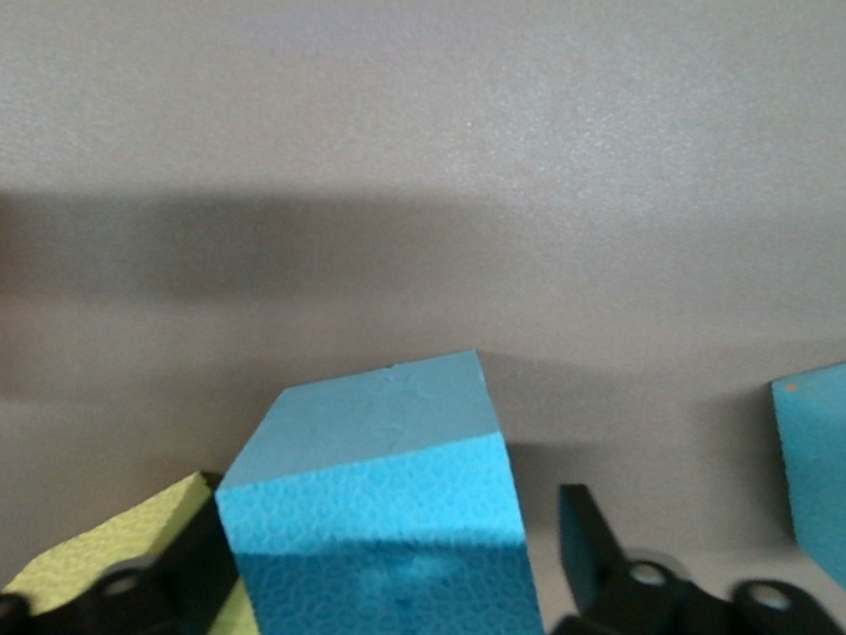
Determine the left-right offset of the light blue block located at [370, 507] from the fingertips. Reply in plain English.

Compared with the fingertips, the light blue block located at [370, 507] sits off to the side by 0.3 cm to the left.

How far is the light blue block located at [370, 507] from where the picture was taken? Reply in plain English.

Seen from the camera, the light blue block located at [370, 507] lies at a depth of 10.9 cm.

